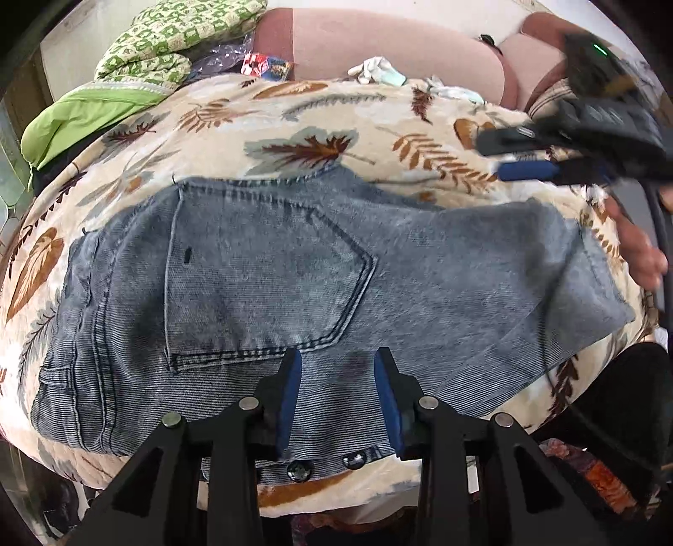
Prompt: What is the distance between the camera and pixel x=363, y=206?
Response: ~19.0 cm

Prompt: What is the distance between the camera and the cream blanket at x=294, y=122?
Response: ~30.9 cm

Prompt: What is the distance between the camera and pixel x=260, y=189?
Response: ~16.8 cm

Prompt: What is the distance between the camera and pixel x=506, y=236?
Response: ~19.0 cm

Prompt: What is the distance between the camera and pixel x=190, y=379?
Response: ~11.7 cm

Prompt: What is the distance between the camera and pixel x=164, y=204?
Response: ~13.1 cm

